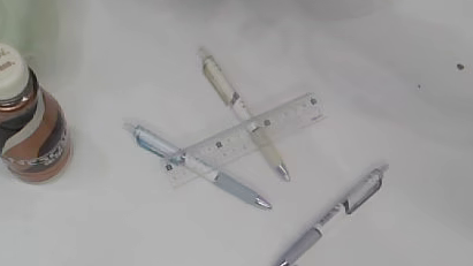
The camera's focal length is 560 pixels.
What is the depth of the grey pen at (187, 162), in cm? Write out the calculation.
Actual span ≈ 14.7 cm
Edges: (126, 128), (269, 208)
Span in pixels = √((269 − 126)² + (208 − 128)²) = 164 px
Depth = focal length × actual span ÷ span in pixels = 560 × 14.7 ÷ 164 = 50.2 cm
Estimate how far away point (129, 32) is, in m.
0.540
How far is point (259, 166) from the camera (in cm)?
51.1
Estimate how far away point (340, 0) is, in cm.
57.2
